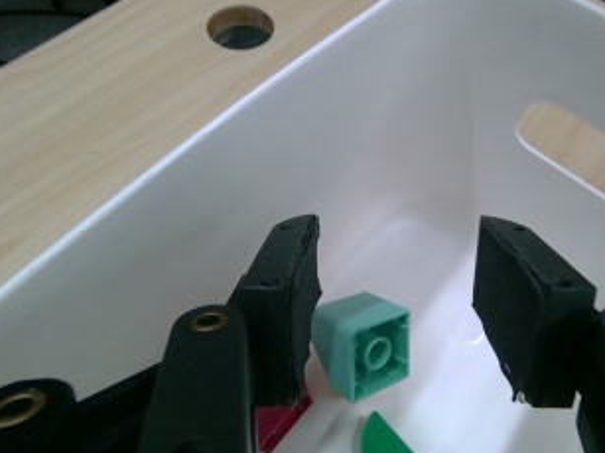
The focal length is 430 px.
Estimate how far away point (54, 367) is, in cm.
10.1
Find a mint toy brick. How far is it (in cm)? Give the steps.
Position in the image: (361, 323)
Endpoints: (350, 296), (382, 389)
Span in the image = √((382 - 350)² + (389 - 296)²) = 98 px
Real span ≈ 4.1 cm
Distance from the camera = focal length × real span / span in the image = 430 × 4.1 / 98 = 18.0 cm
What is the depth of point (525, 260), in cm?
7.0
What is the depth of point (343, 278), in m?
0.23
